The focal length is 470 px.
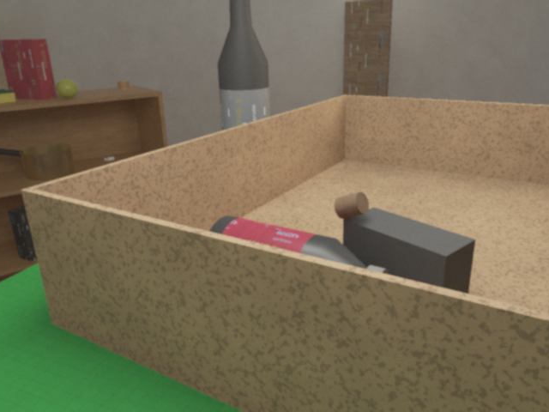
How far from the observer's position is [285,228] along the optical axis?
0.418 m

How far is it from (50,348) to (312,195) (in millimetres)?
411

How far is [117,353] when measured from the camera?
0.362 m

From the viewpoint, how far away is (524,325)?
0.188 metres

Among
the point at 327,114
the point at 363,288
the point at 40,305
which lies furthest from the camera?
the point at 327,114

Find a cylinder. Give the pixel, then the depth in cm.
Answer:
[352,205], 41.9 cm

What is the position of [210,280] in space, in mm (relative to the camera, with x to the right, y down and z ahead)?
(-38, 44, 280)

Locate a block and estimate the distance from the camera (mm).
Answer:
(411, 249), 385 mm

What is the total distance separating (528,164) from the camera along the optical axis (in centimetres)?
70.5

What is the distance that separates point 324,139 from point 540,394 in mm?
621

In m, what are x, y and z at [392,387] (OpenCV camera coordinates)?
(0.059, 0.091, 0.233)

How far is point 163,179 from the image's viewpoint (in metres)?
0.481

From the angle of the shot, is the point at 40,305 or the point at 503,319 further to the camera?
the point at 40,305

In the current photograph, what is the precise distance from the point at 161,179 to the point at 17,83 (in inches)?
57.49

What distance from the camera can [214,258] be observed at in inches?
10.73

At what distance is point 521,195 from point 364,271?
53.5cm

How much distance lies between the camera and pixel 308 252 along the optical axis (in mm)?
383

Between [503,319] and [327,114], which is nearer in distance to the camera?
[503,319]

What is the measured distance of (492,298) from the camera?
1.352 ft
